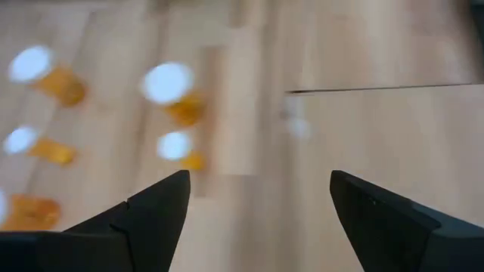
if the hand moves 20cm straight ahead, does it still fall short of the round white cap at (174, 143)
No.
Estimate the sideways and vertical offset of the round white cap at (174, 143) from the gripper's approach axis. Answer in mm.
Left 70mm; down 26mm.
